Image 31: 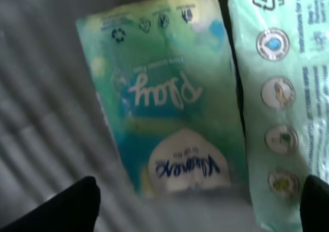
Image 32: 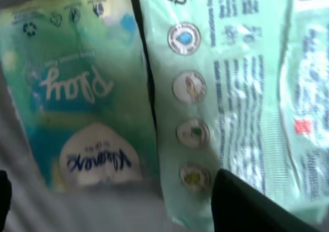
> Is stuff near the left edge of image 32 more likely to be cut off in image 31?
No
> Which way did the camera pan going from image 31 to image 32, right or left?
Right
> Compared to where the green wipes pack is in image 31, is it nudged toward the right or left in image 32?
Left
